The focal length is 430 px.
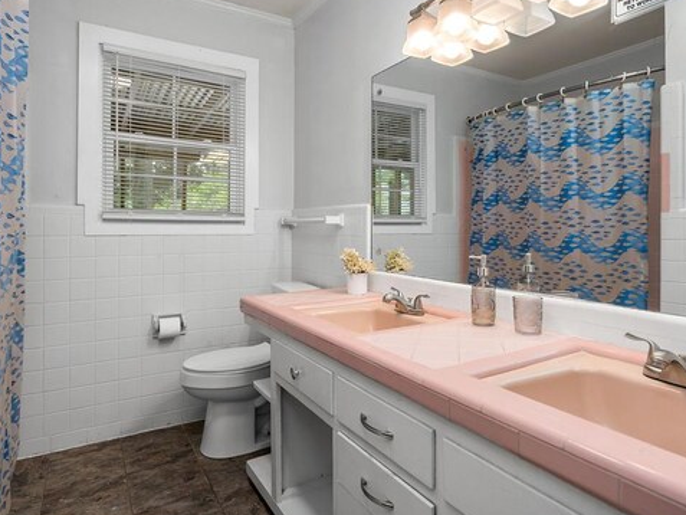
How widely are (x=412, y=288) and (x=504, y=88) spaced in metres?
0.89

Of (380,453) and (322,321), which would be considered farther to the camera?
(322,321)

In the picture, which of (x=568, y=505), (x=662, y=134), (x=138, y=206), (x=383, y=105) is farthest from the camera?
(x=138, y=206)

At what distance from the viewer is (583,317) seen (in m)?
1.23

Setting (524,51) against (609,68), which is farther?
(524,51)

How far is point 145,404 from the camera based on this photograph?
8.53 feet

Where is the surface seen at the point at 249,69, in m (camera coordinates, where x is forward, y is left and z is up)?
(2.77, 0.61, 1.23)

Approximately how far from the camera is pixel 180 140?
263 centimetres

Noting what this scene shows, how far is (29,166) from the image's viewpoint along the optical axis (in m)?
2.26

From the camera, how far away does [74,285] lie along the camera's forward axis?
239 centimetres

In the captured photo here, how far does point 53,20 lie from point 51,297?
1471 millimetres

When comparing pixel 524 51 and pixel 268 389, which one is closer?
pixel 524 51

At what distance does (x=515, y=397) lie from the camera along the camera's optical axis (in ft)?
2.60

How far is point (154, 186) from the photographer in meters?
2.57

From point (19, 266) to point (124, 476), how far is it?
1.10 m

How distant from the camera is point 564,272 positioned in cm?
132

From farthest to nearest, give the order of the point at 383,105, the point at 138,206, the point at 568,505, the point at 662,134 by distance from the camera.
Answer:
the point at 138,206 > the point at 383,105 > the point at 662,134 > the point at 568,505

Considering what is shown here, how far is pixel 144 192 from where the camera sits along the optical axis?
8.37 ft

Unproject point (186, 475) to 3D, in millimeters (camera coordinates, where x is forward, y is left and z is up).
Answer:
(2146, 755, -1048)

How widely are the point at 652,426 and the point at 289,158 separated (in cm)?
252

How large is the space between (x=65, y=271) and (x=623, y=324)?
2.56 m

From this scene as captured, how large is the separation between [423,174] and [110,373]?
2060 mm

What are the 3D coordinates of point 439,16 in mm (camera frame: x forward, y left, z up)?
(1616, -372, 930)
